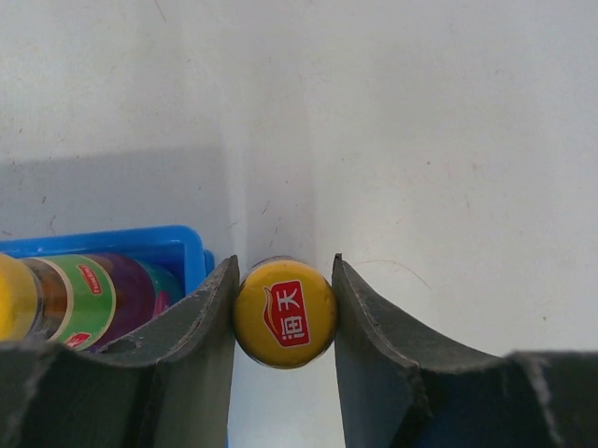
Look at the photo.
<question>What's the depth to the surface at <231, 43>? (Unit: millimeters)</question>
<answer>Approx. 343 millimeters.</answer>
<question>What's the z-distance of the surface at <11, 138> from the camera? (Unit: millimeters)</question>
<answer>Approx. 318 millimeters.</answer>
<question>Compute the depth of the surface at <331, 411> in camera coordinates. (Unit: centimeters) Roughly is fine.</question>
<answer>Approx. 29 centimeters.</answer>
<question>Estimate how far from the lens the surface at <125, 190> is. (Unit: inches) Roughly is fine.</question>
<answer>Approx. 12 inches.</answer>
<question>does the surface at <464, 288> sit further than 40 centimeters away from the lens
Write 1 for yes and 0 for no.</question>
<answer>0</answer>
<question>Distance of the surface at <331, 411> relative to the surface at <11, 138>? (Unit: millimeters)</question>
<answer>Approx. 330 millimeters.</answer>
